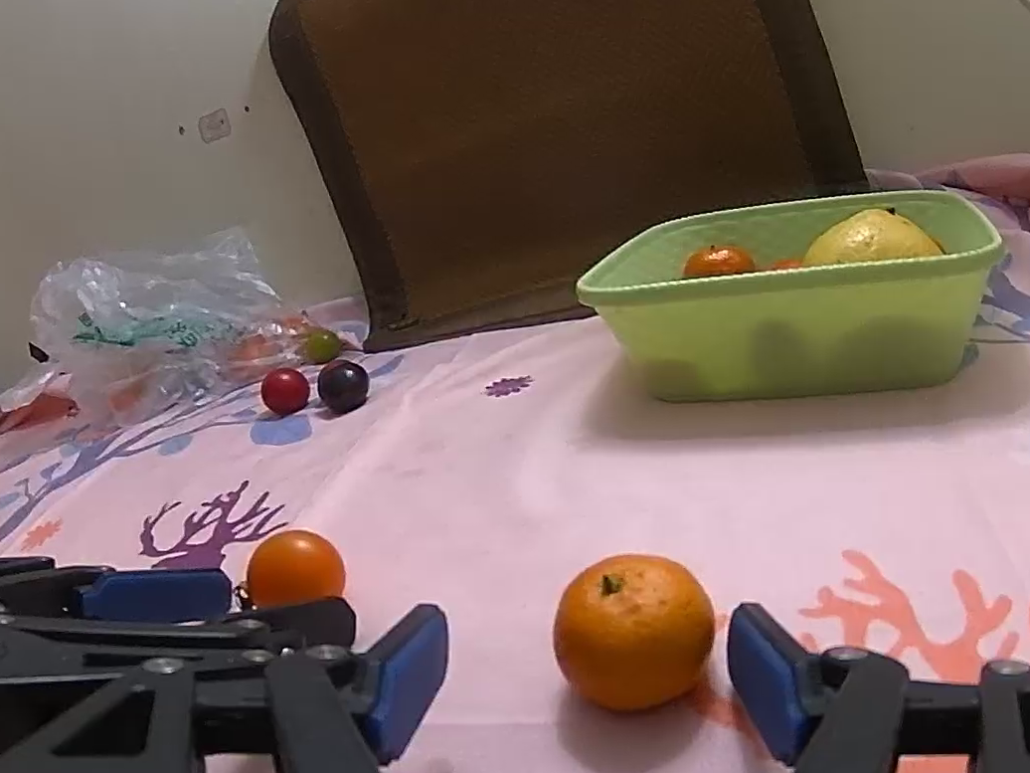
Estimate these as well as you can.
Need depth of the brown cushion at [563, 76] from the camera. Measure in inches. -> 18.2 in.
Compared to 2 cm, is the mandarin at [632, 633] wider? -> Yes.
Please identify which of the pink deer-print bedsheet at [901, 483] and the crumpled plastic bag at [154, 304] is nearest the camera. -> The pink deer-print bedsheet.
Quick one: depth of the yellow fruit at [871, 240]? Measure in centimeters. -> 25.5 cm.
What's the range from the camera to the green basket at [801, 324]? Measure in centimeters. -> 25.7 cm.
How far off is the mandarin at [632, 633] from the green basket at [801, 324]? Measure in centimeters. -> 15.1 cm.
